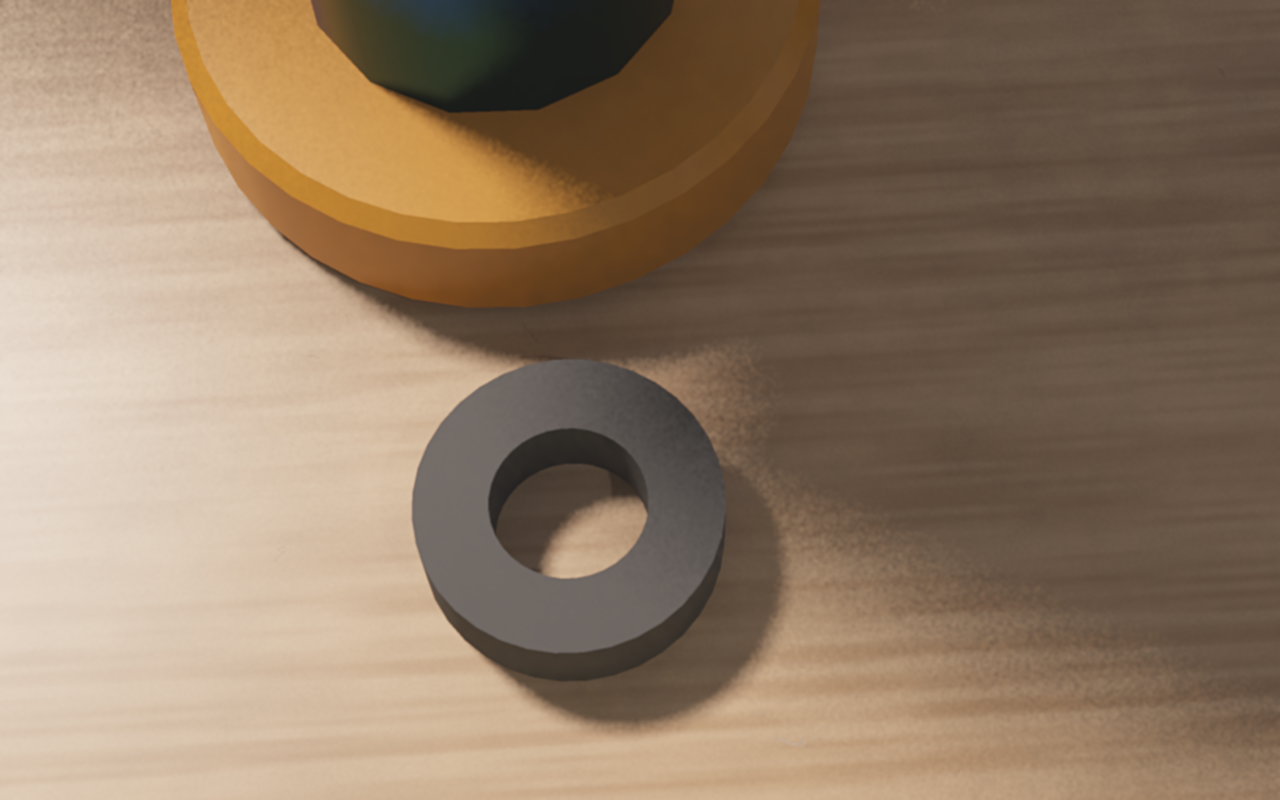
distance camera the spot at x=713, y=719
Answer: The depth is 454 mm.
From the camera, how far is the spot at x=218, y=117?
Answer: Somewhere near 475 mm.
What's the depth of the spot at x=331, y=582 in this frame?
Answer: It's 467 mm away.
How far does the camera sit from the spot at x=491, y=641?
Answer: Somewhere near 446 mm.
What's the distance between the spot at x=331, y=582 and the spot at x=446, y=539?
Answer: 32 mm or so.
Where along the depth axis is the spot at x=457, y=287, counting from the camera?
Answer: It's about 480 mm away.
